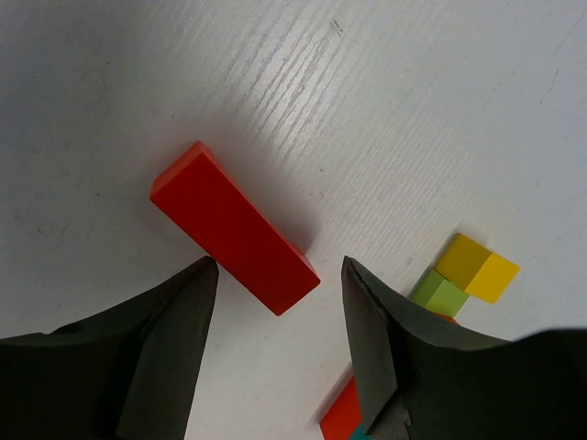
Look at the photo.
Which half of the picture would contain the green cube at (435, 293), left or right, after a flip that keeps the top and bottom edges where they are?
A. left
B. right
A. left
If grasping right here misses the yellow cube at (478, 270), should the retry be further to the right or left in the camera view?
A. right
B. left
A. right
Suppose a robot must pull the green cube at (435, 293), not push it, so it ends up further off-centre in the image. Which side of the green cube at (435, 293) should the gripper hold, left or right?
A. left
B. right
B. right
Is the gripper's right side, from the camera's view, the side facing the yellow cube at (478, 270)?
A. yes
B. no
A. yes
